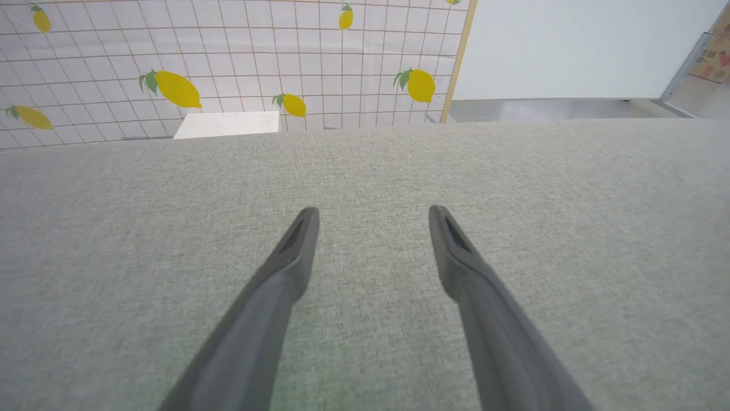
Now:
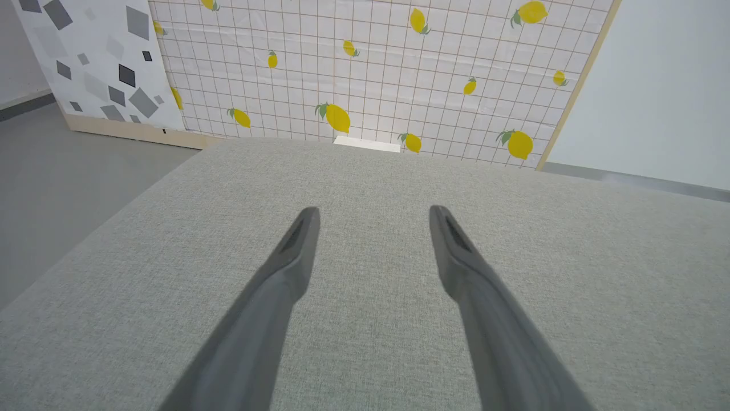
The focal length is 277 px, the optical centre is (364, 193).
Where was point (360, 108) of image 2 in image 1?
[206, 70]
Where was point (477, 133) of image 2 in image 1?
[369, 79]
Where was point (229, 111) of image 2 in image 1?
[9, 111]
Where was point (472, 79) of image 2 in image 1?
[346, 6]
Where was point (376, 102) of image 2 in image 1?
[225, 57]
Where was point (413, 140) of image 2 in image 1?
[293, 102]
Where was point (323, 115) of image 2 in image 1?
[154, 89]
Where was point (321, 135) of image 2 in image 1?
[163, 117]
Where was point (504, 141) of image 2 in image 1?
[403, 85]
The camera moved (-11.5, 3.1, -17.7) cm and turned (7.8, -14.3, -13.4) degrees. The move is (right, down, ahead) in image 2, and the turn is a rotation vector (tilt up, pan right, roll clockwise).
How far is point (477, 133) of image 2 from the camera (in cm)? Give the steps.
Same point in image 1: (369, 79)
Lens distortion: small
With the camera's turn undone = (369, 79) rotated by (-7.8, 14.3, 13.4) degrees = (460, 129)
Parallax in x = 460 - 477 = -17 px
Pixels from centre = 460 - 364 = 96 px
Depth = (focal length * move right - pixels from centre * move ahead) / parallax = (277 * (-11.5) - 96 * (-17.7)) / (-17) = (-3185.5 - (-1699.2)) / (-17) = -1486.3 / (-17) = 87.4 cm
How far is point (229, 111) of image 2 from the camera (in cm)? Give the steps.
Same point in image 1: (9, 111)
Lens distortion: too large to triangulate
Estimated depth: about 95.7 cm
